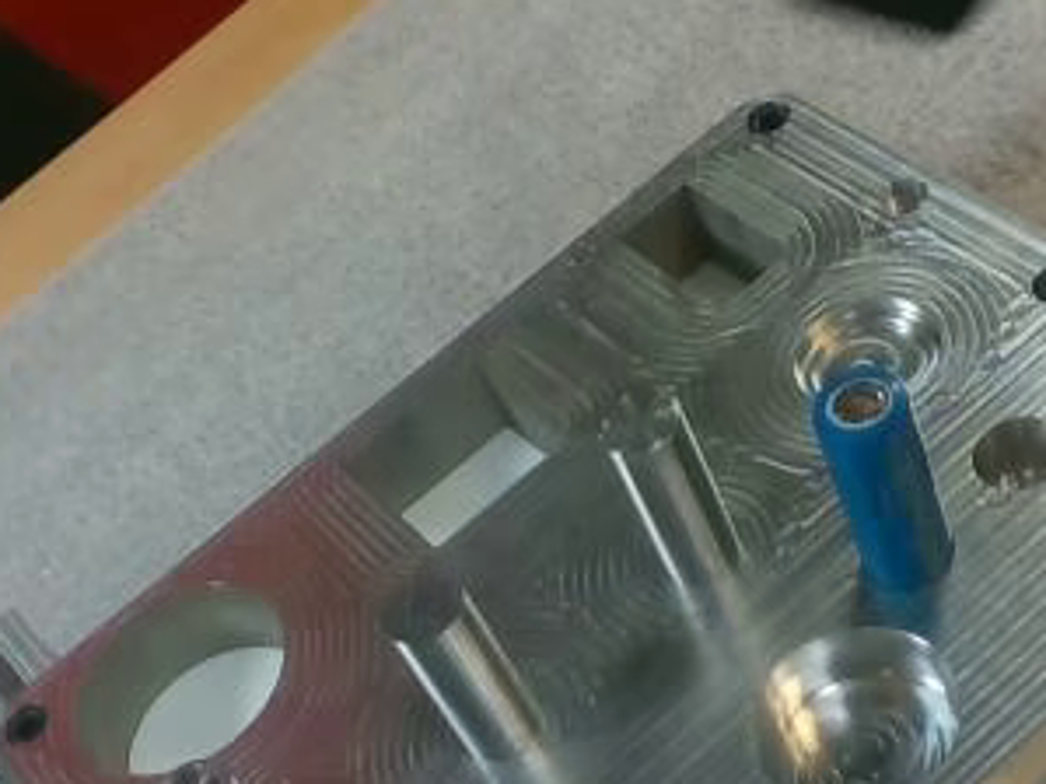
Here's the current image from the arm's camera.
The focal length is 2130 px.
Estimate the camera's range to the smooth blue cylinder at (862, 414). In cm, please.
39.2 cm

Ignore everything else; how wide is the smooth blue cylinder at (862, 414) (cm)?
1.7 cm

